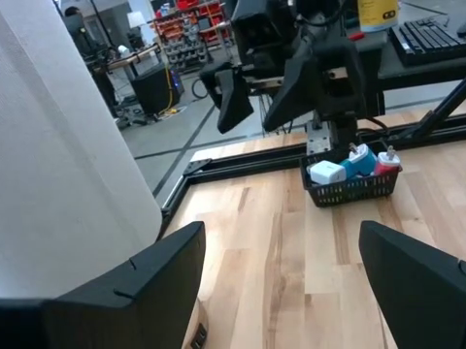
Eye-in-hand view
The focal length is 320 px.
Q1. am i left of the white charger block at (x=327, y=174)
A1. yes

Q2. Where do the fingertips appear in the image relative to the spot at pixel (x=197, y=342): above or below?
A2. above

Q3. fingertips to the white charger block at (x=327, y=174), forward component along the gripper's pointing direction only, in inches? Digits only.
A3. 15.0

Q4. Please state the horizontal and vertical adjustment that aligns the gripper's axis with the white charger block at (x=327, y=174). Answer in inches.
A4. right by 4.1, down by 4.4

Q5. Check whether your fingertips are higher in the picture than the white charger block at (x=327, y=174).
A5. no

